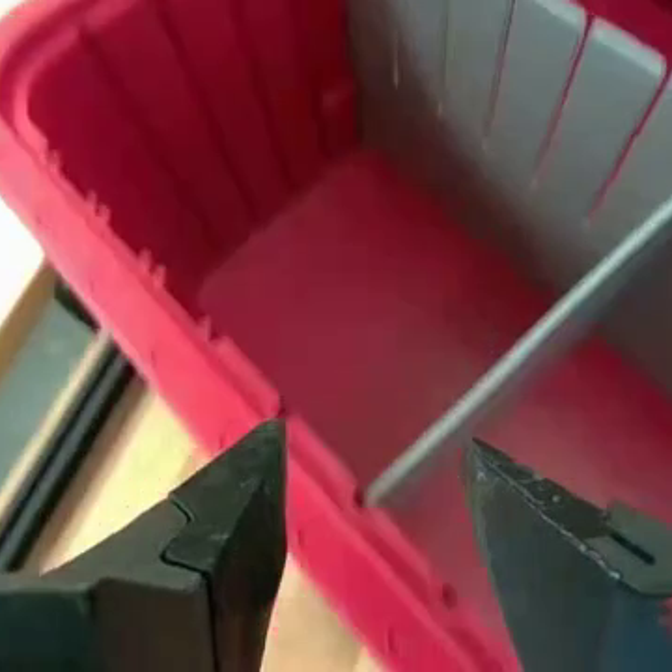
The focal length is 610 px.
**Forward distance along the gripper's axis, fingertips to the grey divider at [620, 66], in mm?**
134

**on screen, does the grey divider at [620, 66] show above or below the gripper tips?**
above

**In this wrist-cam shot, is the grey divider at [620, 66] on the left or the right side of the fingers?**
right

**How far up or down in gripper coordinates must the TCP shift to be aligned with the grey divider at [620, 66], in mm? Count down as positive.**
-74

